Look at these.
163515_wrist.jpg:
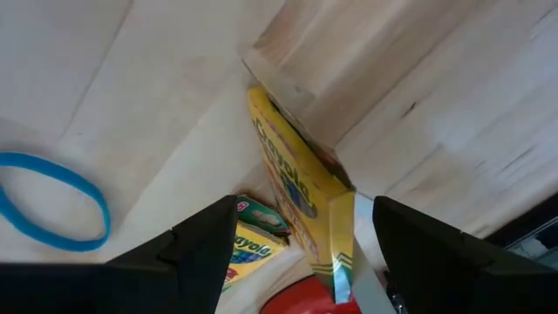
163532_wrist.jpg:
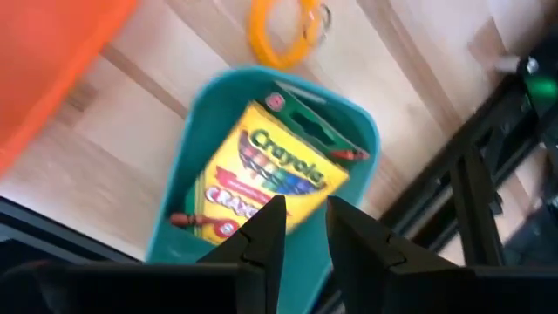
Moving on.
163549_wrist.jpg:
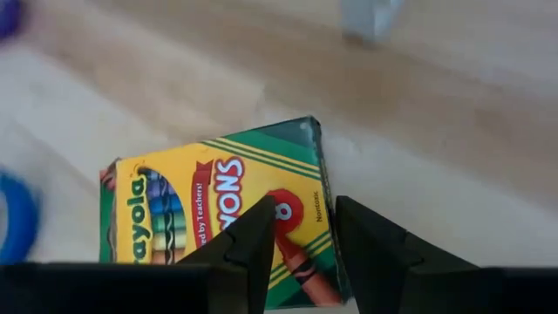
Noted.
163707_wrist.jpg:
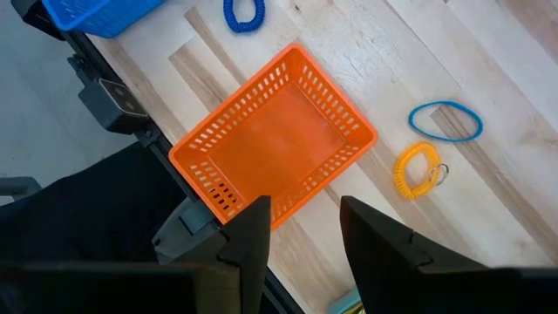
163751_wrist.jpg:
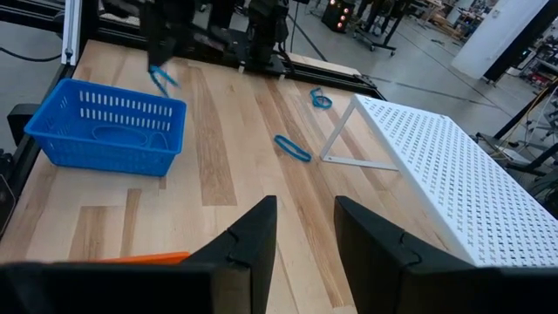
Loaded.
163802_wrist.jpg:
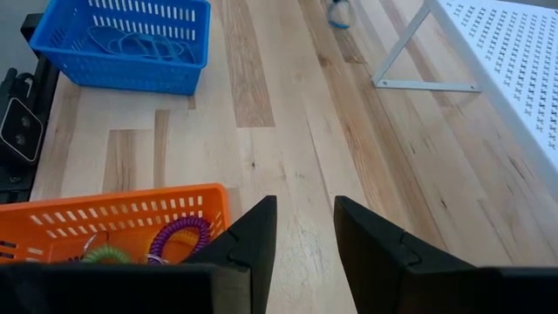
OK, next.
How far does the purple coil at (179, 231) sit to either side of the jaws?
left 0.097 meters

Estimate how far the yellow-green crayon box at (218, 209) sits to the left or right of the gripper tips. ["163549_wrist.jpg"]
left 0.034 meters

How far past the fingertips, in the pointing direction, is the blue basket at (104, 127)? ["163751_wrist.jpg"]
about 0.291 meters

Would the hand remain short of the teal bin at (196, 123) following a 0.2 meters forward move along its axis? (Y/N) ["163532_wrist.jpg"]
N

